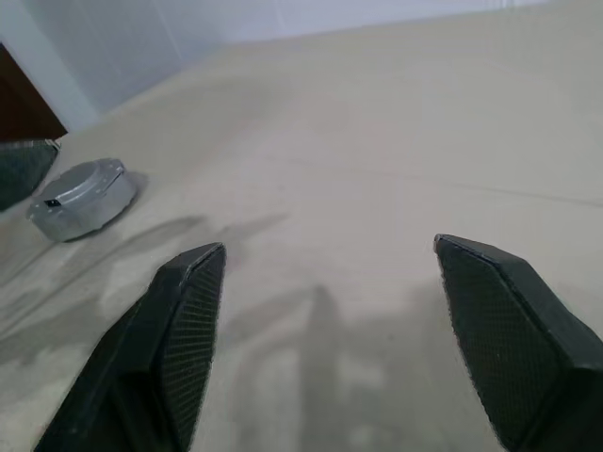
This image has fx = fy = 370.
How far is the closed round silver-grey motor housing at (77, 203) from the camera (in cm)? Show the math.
Physical size ≈ 8.4 cm
Endpoints: (42, 232), (124, 166)
Apparent size = √((124 − 42)² + (232 − 166)²) = 105 px
Depth = focal length × physical size ÷ apparent size = 370 × 8.4 ÷ 105 = 29.6 cm
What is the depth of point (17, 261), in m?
0.318
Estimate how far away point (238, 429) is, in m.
0.146
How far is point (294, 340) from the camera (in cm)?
17.4
